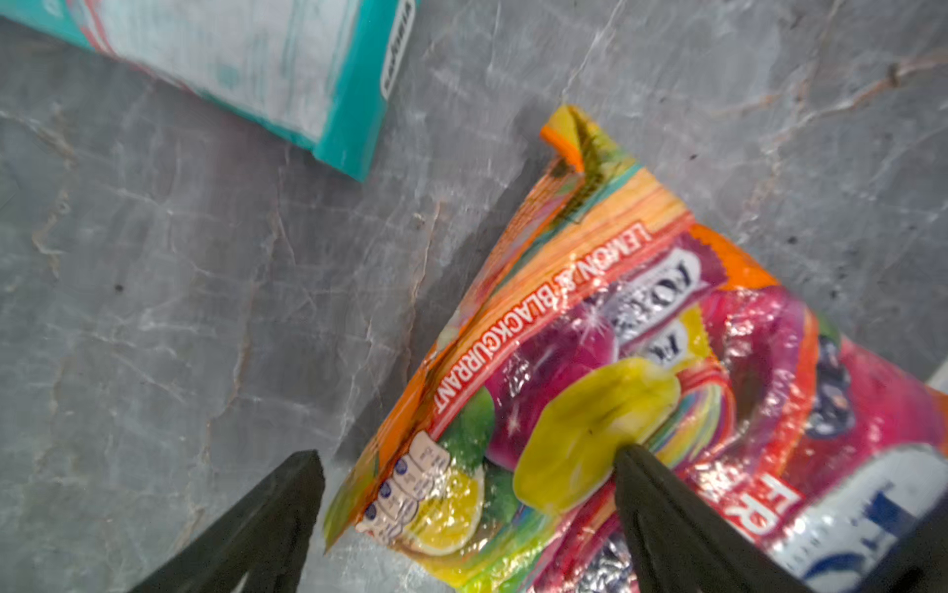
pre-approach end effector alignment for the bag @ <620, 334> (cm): right 3.6, up 4.3
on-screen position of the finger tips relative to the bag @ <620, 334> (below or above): below
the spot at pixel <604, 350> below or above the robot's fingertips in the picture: above
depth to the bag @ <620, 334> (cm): 8.0
